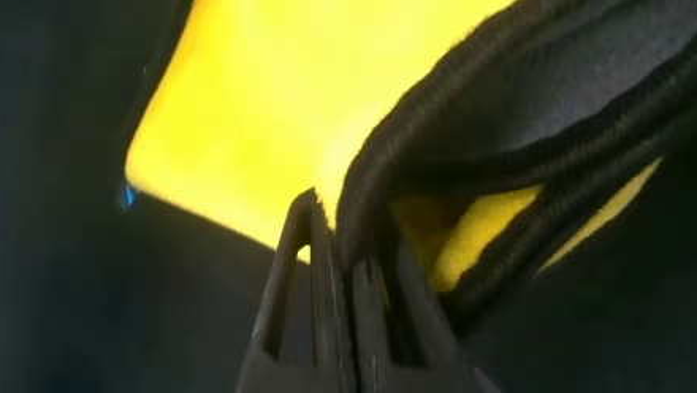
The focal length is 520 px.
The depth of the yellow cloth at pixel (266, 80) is twenty-four centimetres.
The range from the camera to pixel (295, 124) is twenty-three centimetres.
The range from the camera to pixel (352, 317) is ten centimetres.
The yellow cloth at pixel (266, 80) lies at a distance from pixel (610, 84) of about sixteen centimetres.
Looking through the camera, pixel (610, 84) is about twelve centimetres away.
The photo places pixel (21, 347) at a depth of thirty centimetres.
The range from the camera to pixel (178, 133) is twenty-five centimetres.
